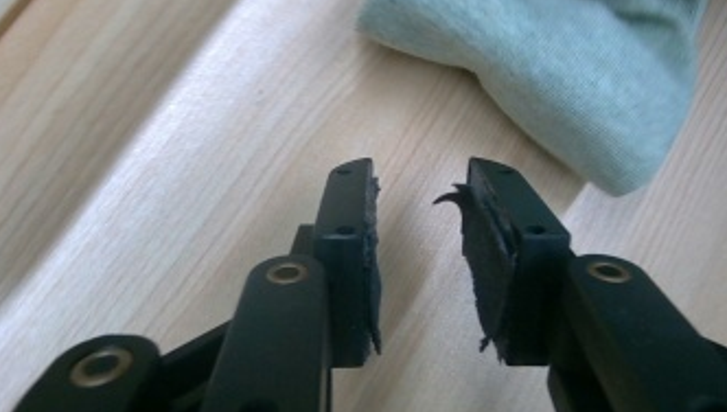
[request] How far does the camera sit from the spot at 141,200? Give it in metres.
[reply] 0.123
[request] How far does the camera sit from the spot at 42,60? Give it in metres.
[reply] 0.126
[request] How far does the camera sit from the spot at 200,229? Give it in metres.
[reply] 0.122
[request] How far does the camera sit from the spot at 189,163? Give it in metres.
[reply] 0.125
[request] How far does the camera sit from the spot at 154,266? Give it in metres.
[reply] 0.120
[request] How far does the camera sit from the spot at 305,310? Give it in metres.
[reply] 0.066
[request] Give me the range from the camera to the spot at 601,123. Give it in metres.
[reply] 0.105
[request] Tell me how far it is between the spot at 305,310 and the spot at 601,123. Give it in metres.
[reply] 0.080
